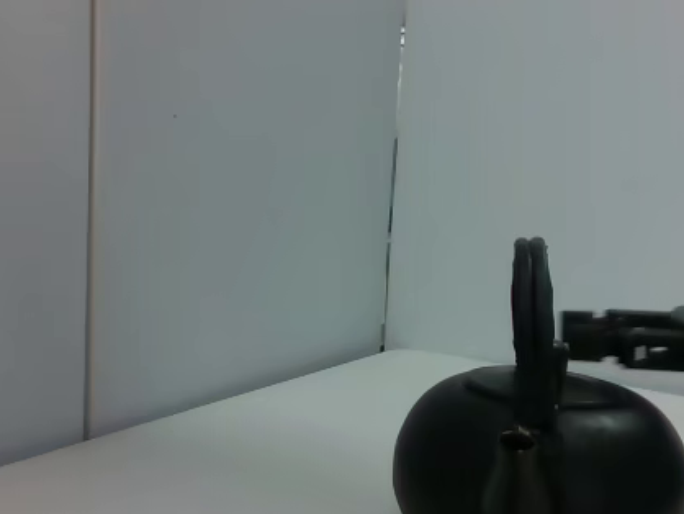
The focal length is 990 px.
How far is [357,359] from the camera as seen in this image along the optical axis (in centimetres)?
93.6

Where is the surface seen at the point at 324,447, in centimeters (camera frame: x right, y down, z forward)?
(-1.1, 12.4, 64.3)

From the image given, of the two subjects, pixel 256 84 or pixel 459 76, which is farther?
pixel 459 76

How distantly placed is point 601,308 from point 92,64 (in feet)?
1.622

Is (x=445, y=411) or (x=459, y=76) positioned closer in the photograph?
(x=445, y=411)

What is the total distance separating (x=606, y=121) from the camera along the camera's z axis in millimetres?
863

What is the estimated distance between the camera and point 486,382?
17.56 inches

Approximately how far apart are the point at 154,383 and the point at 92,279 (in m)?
0.102

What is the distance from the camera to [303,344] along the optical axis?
2.779ft

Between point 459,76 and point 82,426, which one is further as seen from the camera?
point 459,76

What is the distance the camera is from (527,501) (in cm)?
40.2

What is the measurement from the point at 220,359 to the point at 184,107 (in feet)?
0.633

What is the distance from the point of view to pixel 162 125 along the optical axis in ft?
2.163

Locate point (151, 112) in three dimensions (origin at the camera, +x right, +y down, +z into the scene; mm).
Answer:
(-124, -95, 648)

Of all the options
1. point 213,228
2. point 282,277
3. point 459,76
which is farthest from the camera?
point 459,76

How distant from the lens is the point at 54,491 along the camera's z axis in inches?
21.13

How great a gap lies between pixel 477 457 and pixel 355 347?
0.518 meters

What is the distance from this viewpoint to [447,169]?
3.065 ft

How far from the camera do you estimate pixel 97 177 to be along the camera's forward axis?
61.4 centimetres

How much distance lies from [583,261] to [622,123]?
0.121 metres

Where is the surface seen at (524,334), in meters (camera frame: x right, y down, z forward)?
(0.075, 0.032, 0.416)

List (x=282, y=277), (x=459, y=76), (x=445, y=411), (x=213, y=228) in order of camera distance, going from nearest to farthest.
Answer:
1. (x=445, y=411)
2. (x=213, y=228)
3. (x=282, y=277)
4. (x=459, y=76)

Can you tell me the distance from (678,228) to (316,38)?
33.6 cm
